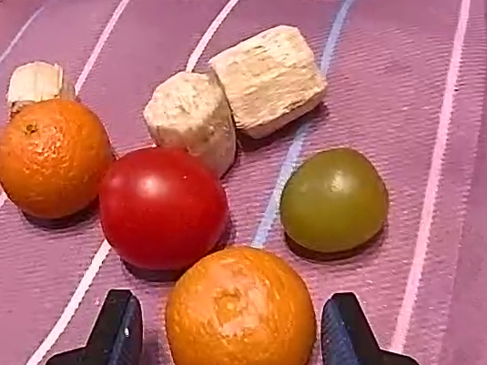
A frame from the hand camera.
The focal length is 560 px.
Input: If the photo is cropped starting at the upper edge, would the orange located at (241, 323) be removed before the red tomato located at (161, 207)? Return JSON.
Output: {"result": "no"}
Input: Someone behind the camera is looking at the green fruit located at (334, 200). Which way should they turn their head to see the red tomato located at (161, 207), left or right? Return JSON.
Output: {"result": "left"}
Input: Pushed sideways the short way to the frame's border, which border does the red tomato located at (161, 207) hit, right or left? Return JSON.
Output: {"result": "left"}
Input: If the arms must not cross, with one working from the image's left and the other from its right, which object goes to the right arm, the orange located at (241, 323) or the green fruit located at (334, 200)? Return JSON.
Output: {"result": "the green fruit"}
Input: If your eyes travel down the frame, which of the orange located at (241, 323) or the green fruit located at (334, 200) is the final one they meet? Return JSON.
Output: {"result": "the orange"}
